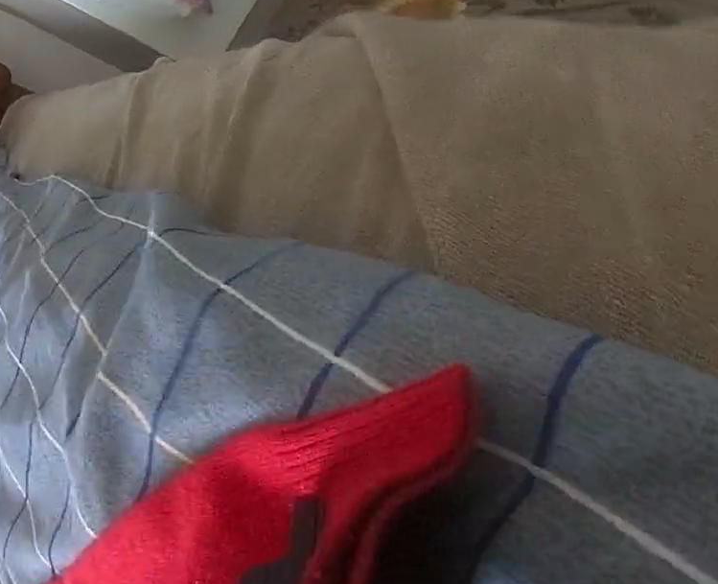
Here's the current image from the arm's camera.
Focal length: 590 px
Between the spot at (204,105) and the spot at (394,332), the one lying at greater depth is the spot at (204,105).
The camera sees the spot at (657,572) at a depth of 8 cm.
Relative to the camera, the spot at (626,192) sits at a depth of 15 cm.
